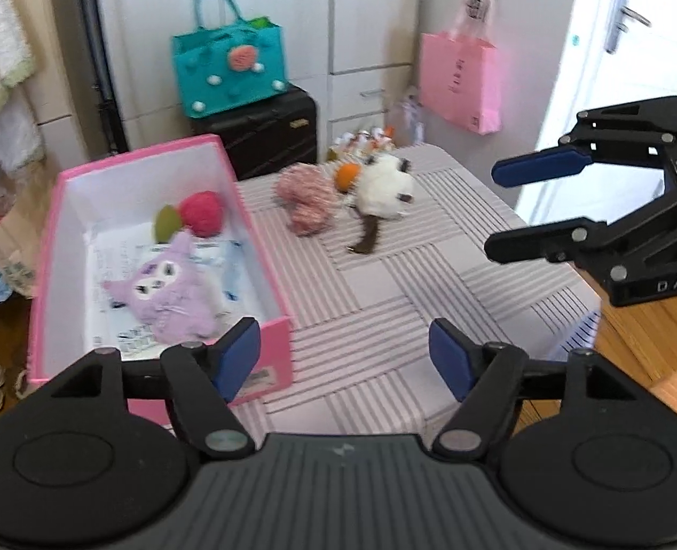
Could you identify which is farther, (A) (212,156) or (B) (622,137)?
(A) (212,156)

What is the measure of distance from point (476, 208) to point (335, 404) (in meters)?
0.346

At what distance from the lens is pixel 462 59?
100.3 cm

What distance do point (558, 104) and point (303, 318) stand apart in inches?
35.20

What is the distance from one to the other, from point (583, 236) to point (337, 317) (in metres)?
0.290

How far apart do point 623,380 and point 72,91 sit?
1.404 meters

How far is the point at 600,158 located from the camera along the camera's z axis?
7.00 inches

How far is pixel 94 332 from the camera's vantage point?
0.364 meters

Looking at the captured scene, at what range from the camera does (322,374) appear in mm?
364

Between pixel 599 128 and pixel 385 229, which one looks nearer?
pixel 599 128

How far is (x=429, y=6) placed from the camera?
1.128m

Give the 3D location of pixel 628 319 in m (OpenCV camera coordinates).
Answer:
(1.115, 0.205, 1.240)

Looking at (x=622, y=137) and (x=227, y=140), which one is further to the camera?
(x=227, y=140)

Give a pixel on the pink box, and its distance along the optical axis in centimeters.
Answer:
[258, 253], 32.2 centimeters

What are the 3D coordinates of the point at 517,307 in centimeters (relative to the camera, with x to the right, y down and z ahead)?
(20.2, 4.0, 42.0)

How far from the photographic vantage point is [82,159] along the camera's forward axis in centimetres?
111.1

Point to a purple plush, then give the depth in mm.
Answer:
(167, 290), 337 mm

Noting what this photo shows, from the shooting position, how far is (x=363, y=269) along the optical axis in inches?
17.88

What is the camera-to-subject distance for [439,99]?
3.785ft
